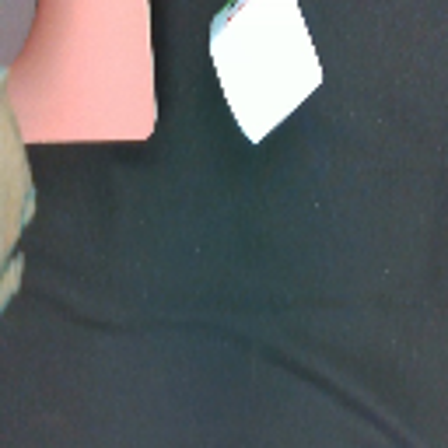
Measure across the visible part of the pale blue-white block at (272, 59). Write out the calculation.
Physical span ≈ 4.9 cm
Opposite edges: (221, 79), (310, 46)
Span in the image = sqrt((310 - 221)^2 + (79 - 46)^2) = 95 px
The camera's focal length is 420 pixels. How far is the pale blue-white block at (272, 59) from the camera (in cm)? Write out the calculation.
Depth = focal length * physical span / span in the image = 420 * 4.9 / 95 = 21.7 cm
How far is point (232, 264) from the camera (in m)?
0.323
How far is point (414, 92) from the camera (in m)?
0.288
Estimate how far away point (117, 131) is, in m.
0.260
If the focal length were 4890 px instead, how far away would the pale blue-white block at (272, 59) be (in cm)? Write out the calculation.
Depth = focal length * physical span / span in the image = 4890 * 4.9 / 95 = 252.2 cm
